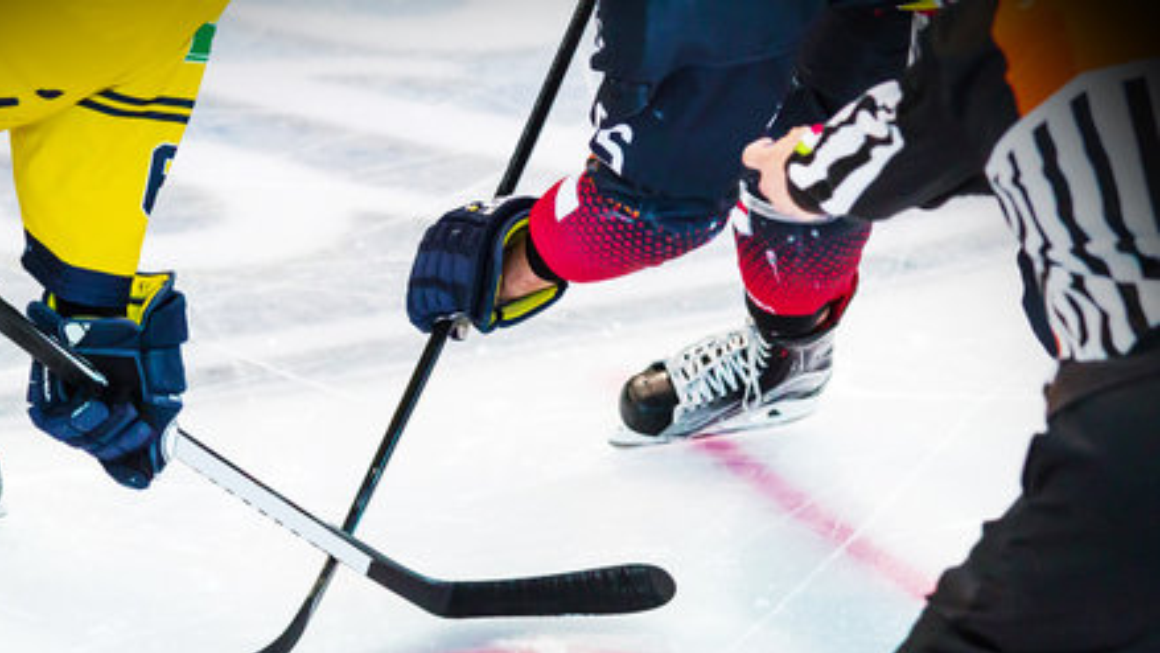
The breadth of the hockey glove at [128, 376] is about 0.17 m.
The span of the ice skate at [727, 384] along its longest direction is 0.31 m.
